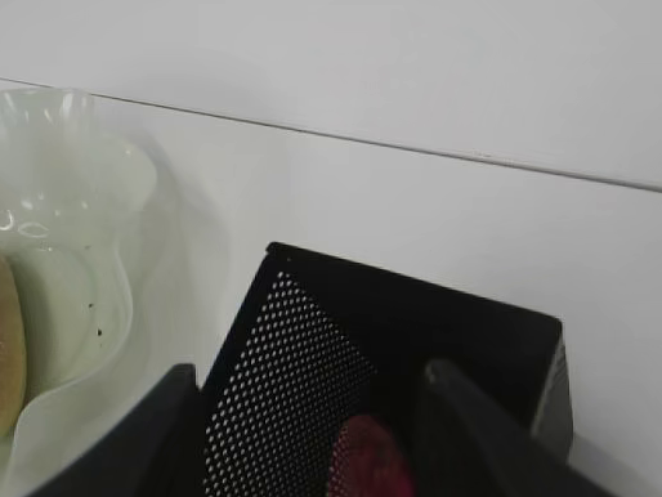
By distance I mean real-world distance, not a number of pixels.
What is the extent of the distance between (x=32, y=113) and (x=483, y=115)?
0.227 meters

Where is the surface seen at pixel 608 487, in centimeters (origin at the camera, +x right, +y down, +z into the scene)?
(8.9, 7.7, 20.8)

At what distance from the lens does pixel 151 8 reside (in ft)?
1.347

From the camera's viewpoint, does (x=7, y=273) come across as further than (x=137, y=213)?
Yes

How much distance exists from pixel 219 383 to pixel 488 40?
223 millimetres

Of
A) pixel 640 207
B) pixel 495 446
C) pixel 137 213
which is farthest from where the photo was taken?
pixel 137 213

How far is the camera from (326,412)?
0.200 meters

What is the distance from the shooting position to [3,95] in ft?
1.077

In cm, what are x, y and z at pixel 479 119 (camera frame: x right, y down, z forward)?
(6.6, -5.8, 28.5)

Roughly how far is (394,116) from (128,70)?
0.610 feet

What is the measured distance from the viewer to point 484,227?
10.34 inches

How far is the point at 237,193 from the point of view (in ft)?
1.042

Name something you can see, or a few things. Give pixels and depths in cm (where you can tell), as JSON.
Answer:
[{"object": "wavy green plate", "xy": [65, 143], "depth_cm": 32.6}, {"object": "black mesh pen holder", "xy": [321, 402]}, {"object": "red pencil sharpener", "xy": [371, 484]}]

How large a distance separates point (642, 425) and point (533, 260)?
69 mm

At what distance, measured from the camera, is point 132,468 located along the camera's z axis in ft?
0.266

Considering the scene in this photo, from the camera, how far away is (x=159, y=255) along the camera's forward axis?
317mm

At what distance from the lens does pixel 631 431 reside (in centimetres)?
21.1

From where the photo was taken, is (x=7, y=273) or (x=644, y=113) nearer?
(x=644, y=113)
